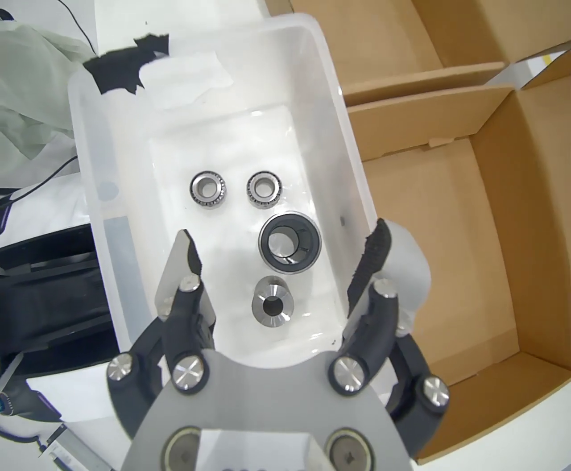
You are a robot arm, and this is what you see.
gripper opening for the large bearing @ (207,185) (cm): 3.7
